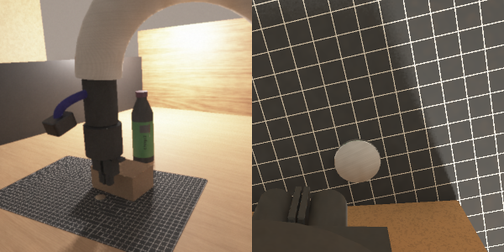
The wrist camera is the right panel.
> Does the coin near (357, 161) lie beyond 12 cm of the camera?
yes
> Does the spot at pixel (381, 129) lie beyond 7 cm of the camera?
yes
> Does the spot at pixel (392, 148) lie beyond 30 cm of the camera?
no
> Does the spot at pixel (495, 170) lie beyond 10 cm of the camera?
yes
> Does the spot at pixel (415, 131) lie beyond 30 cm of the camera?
no
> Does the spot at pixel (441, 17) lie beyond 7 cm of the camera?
yes
